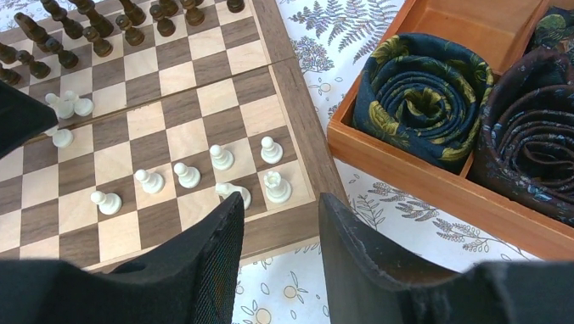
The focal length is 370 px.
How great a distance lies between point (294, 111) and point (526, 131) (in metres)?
0.156

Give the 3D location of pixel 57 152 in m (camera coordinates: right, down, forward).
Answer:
(-0.187, -0.008, 0.295)

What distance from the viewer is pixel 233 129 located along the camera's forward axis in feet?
0.921

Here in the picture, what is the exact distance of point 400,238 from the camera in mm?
257

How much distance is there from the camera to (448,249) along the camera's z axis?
0.250 metres

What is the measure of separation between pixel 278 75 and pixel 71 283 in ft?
0.892

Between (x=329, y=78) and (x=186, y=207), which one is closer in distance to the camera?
(x=186, y=207)

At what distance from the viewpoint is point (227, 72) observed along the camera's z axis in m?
0.303

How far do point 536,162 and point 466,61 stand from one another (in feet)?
0.256

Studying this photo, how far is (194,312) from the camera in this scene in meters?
0.068

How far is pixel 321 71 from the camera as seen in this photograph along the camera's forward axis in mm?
323

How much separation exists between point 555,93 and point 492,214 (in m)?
0.081

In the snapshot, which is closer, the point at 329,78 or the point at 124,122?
the point at 124,122

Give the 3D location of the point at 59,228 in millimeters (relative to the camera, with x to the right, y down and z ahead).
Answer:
(-168, 49, 268)

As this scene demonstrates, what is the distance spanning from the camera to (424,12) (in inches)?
12.82

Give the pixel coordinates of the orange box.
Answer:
[395, 160]

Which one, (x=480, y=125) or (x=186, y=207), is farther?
(x=186, y=207)

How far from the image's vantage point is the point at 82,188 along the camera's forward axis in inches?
10.98
